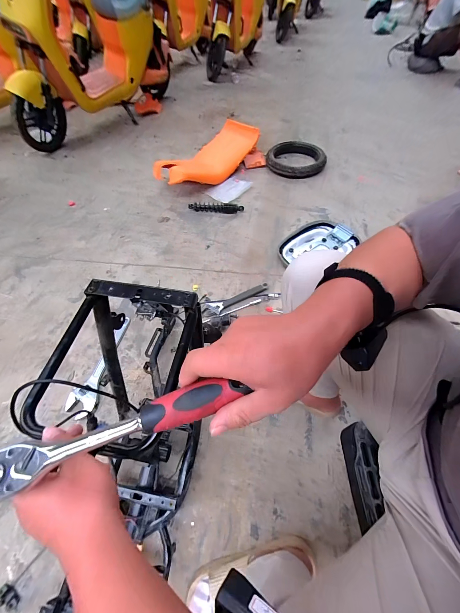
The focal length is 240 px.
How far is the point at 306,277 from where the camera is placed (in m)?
0.381

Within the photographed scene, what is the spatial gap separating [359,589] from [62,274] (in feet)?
4.042

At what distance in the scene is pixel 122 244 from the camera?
111.1cm

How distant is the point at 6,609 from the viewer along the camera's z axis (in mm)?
513

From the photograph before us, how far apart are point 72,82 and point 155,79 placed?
712 mm

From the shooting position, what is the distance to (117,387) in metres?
0.580

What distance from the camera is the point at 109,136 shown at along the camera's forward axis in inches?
65.32

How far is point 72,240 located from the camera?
1134mm

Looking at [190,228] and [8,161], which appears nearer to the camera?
[190,228]

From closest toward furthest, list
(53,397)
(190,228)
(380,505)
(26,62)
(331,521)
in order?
(380,505) < (331,521) < (53,397) < (190,228) < (26,62)

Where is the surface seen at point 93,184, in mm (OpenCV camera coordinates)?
(-814, -723, 1414)

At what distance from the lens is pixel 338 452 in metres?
0.654

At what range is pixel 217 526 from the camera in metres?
0.583

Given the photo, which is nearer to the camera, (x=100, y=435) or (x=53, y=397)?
(x=100, y=435)

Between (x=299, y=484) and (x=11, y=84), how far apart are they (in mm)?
2179

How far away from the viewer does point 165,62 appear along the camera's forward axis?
71.99 inches

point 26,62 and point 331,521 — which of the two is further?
point 26,62

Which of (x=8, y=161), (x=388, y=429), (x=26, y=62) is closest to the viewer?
(x=388, y=429)

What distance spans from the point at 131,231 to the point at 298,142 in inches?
48.54

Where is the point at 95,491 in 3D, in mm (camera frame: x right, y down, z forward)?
(-127, 175, 225)

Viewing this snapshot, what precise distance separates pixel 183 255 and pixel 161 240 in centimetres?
15.1

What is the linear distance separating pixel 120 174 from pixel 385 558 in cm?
180.8

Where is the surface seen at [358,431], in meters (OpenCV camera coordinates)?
(0.311, 0.302, 0.577)
